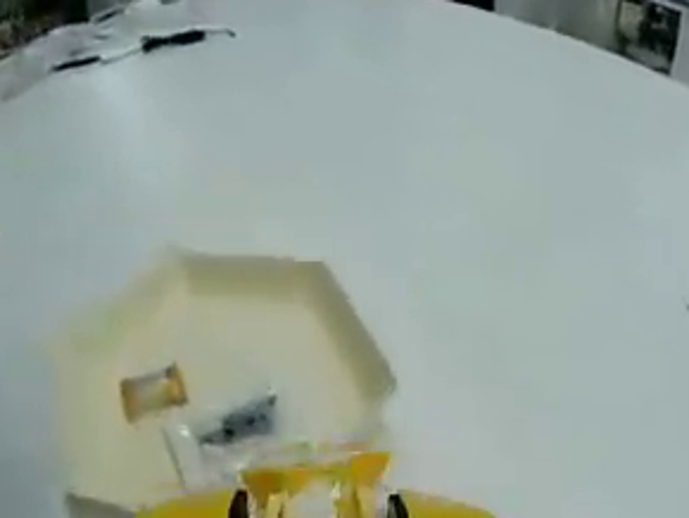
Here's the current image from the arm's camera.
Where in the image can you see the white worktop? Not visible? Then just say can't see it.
column 640, row 217

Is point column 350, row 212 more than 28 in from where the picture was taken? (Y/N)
N

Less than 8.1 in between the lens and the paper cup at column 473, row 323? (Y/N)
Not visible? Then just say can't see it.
can't see it

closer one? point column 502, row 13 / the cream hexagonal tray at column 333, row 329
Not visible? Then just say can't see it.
the cream hexagonal tray at column 333, row 329

